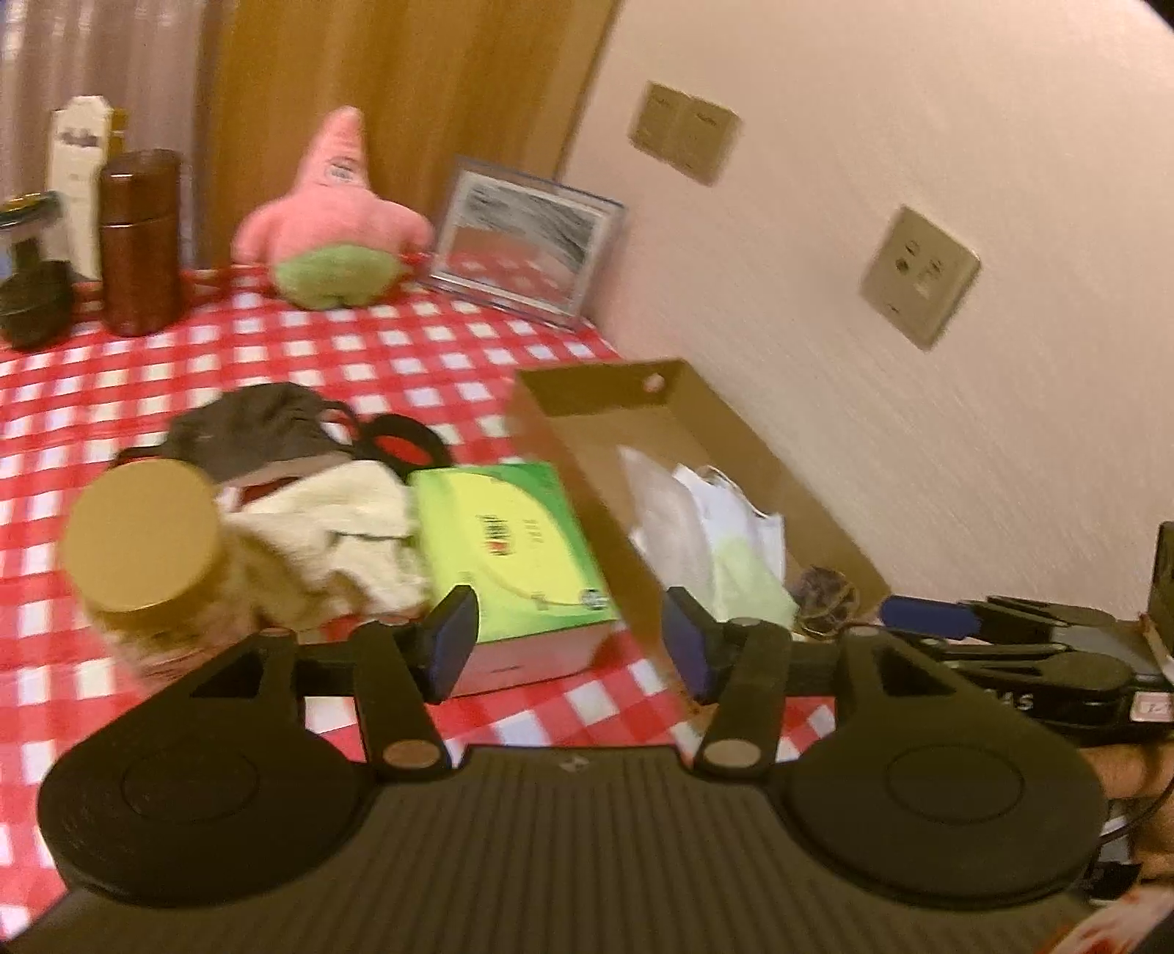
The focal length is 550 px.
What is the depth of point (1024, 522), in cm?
30.8
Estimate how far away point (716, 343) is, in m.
0.569
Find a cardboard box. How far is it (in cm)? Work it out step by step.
Position in the image: (499, 528)
Opposite edges: (492, 465), (541, 679)
Apparent size = sqrt((541 - 492)**2 + (679 - 465)**2) = 220 px
Real size ~ 14.5 cm
Distance = focal length * real size / apparent size = 550 * 14.5 / 220 = 36.2 cm
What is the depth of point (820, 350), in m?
0.457
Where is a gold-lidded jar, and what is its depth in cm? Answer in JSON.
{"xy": [148, 561], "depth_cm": 18.9}
